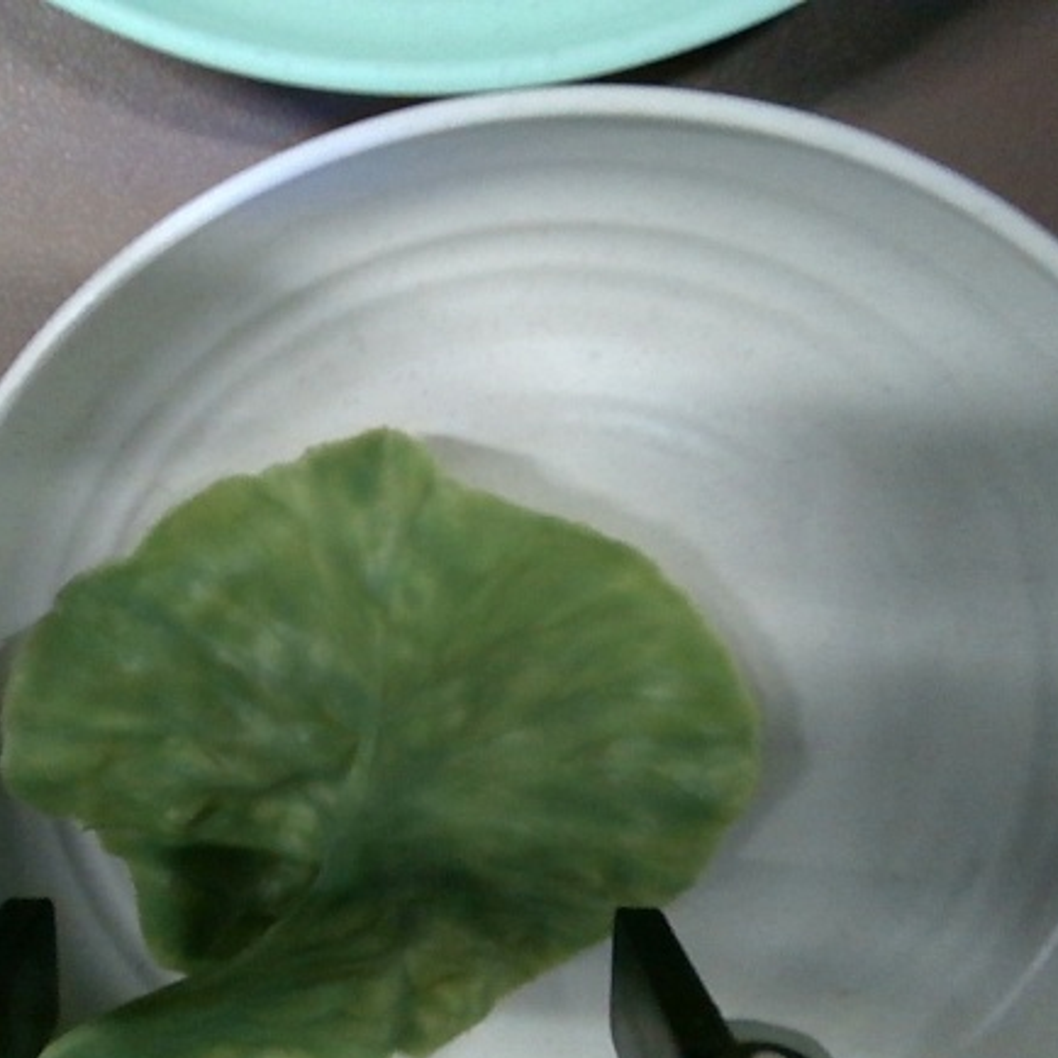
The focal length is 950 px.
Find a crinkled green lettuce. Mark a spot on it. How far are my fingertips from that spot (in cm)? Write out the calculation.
Where the fingertips would meet: at (336, 952), depth ≈ 16.4 cm
Crinkled green lettuce: at (391, 725), depth ≈ 15.0 cm
Forward = object depth − fingertip depth = 15.0 − 16.4 = -1.4 cm
Right of the fingertips ≈ 1.0 cm
Down from the fingertips ≈ -4.2 cm
Distance = √(forward² + right² + down²) = √((-1.4)² + 1.0² + (-4.2)²) = 4.5 cm
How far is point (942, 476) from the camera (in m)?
0.136
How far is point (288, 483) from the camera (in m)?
0.136
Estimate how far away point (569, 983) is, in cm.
17.5
